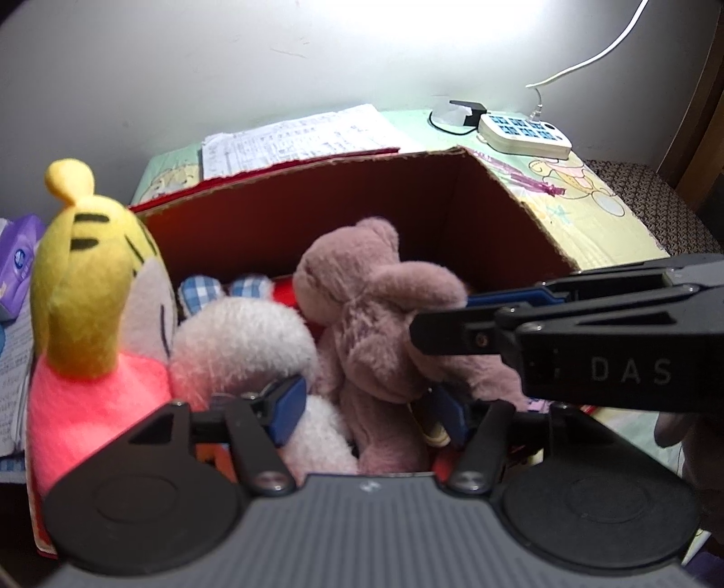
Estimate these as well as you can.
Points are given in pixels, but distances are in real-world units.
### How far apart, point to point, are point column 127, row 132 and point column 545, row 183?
67.7 cm

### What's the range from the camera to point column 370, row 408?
15.3 cm

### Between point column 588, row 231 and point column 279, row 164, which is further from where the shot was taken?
point column 588, row 231

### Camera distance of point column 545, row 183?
44.9 cm

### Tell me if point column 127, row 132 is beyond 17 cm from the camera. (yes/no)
yes

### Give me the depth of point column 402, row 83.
51.1 cm

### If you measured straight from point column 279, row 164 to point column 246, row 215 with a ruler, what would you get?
3.9 cm

